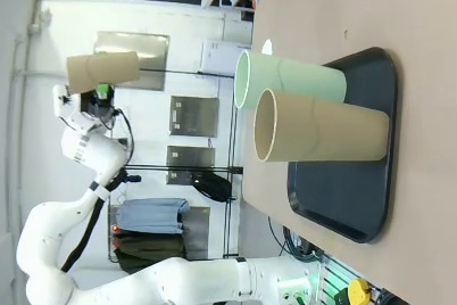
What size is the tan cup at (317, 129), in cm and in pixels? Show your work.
Actual span ≈ 16.3 cm
Edge pixels: (255, 123), (386, 137)
Span in the image = sqrt((386 - 255)^2 + (137 - 123)^2) = 132 px
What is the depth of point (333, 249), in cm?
64.4
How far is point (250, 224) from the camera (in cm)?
400.4
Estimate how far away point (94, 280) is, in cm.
404.8
